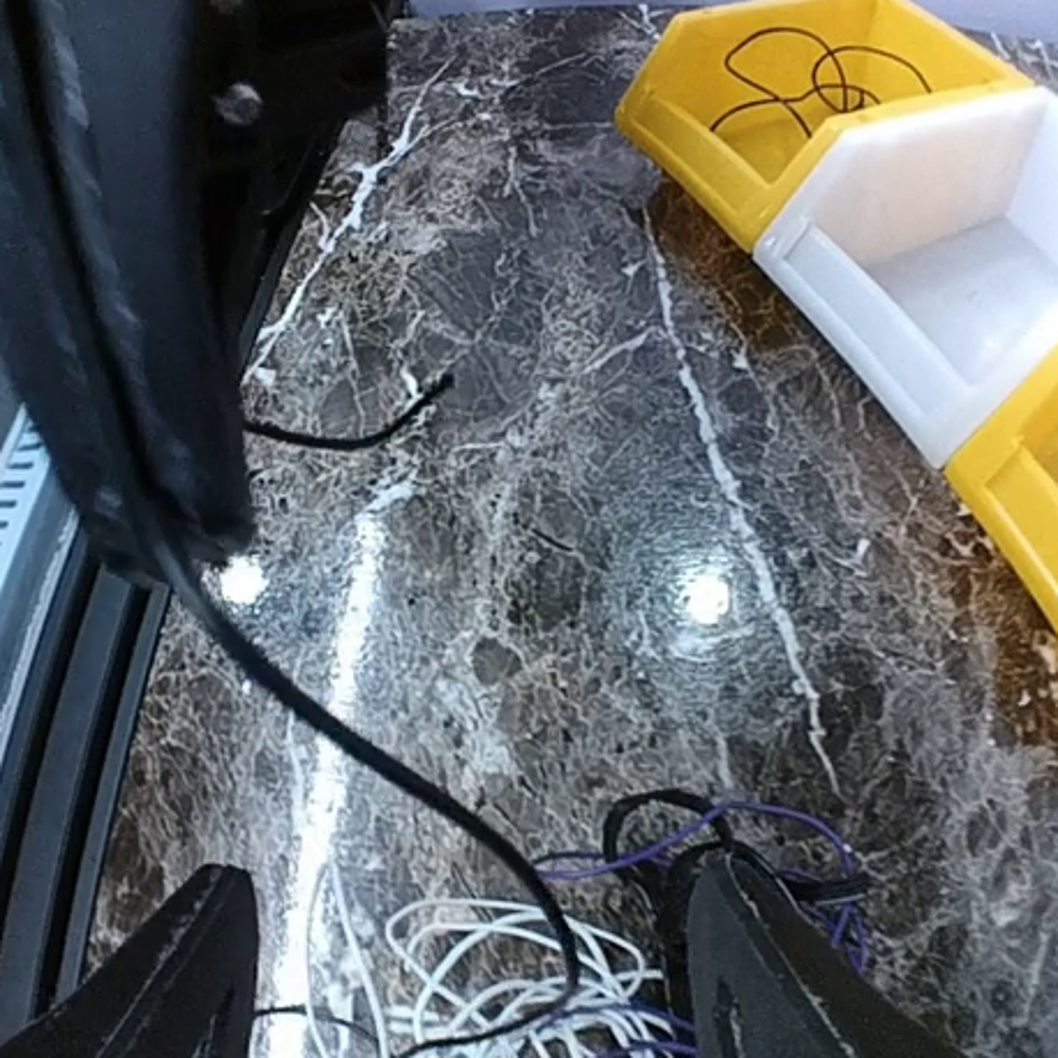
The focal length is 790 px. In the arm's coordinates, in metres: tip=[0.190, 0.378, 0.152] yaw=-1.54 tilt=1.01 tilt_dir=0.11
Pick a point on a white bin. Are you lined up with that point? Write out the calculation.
White bin: at (957, 236)
Spot straight below the gripper: (532, 930)
Gap right in the picture: about 0.226 m
Gap up in the picture: about 0.281 m
Picture right, in the arm's axes = (cos(yaw), sin(yaw)) = (cos(-1.54), sin(-1.54)) = (0.031, -1.000)
Picture up, in the arm's axes = (-sin(yaw), cos(yaw)) = (1.000, 0.031)
Move = gap right * picture right + gap up * picture up = 0.226 * (0.031, -1.000) + 0.281 * (1.000, 0.031) = (0.288, -0.217) m
New position = tip + move = (0.190, 0.378) + (0.288, -0.217) = (0.478, 0.161) m
Distance to move = sqrt(0.288^2 + (-0.217)^2) = 0.361 m
Lined up (within 0.02 m)? 0.361 >= 0.02, so no
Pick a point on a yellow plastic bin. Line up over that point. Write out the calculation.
Yellow plastic bin: at (747, 93)
Spot straight below the gripper: (532, 930)
Gap right in the picture: about 0.134 m
Gap up in the picture: about 0.375 m
Picture right, in the arm's axes = (cos(yaw), sin(yaw)) = (cos(-1.54), sin(-1.54)) = (0.031, -1.000)
Picture up, in the arm's axes = (-sin(yaw), cos(yaw)) = (1.000, 0.031)
Move = gap right * picture right + gap up * picture up = 0.134 * (0.031, -1.000) + 0.375 * (1.000, 0.031) = (0.379, -0.122) m
New position = tip + move = (0.190, 0.378) + (0.379, -0.122) = (0.569, 0.256) m
Distance to move = sqrt(0.379^2 + (-0.122)^2) = 0.398 m
Lined up before the move (within 0.02 m)? 0.398 >= 0.02, so no
